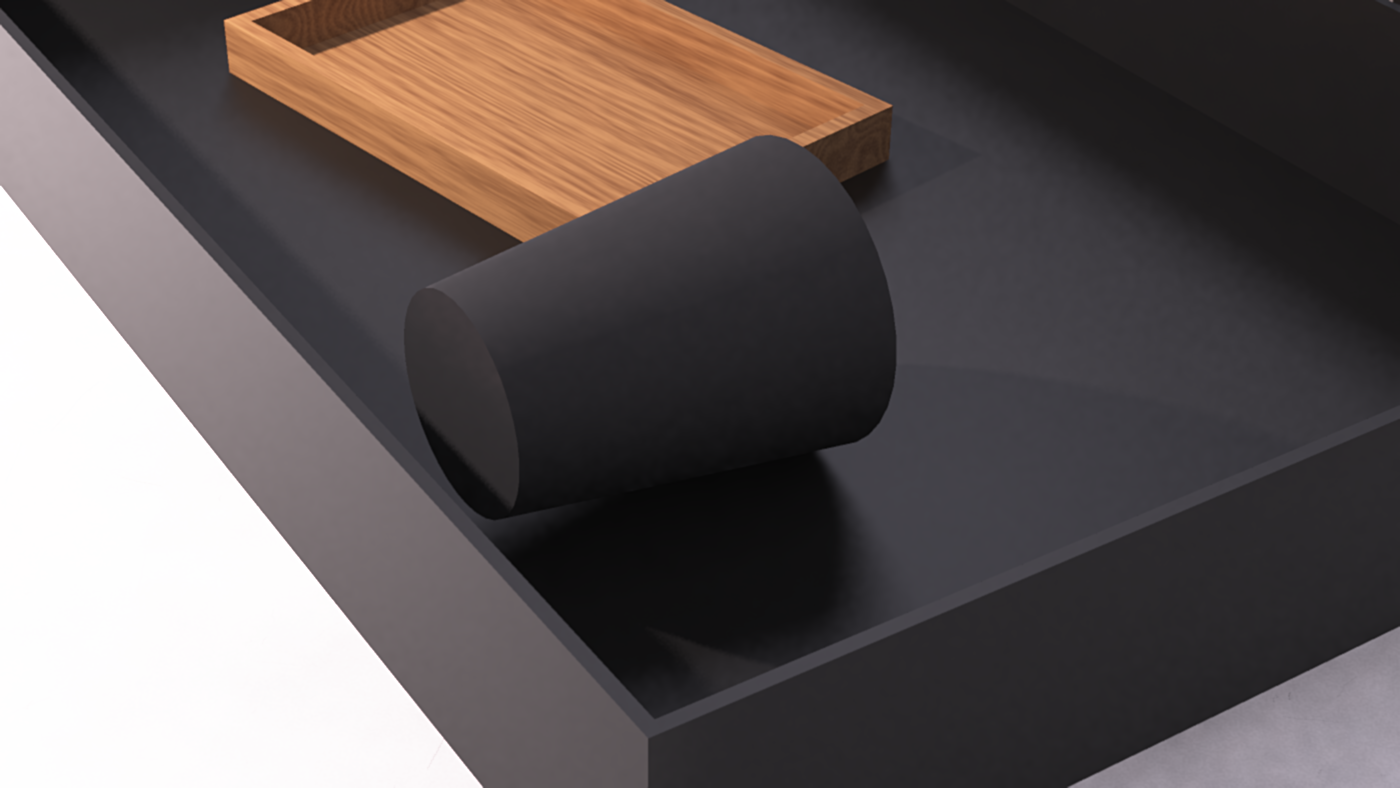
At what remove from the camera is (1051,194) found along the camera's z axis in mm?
803

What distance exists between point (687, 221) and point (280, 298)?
0.182m

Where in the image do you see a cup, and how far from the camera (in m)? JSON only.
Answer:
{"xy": [658, 338], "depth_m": 0.595}

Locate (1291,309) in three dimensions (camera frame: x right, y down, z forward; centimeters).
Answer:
(19.1, -2.7, 74.3)

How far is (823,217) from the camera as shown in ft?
2.026

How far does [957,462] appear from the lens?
2.198 ft

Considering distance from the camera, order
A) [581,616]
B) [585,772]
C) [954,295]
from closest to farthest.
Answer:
[585,772]
[581,616]
[954,295]

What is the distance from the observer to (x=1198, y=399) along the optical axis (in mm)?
699

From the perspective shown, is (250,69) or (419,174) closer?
(419,174)

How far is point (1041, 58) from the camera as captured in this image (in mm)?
893

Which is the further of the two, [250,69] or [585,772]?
[250,69]

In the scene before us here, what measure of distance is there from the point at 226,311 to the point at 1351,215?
394 mm

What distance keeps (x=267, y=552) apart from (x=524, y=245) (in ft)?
0.368

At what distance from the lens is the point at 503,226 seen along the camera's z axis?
0.775 m

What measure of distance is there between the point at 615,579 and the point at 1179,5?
14.16 inches

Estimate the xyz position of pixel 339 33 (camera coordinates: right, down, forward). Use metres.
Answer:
(-0.139, -0.139, 0.891)

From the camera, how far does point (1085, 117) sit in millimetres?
852

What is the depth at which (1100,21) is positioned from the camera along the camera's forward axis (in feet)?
2.923
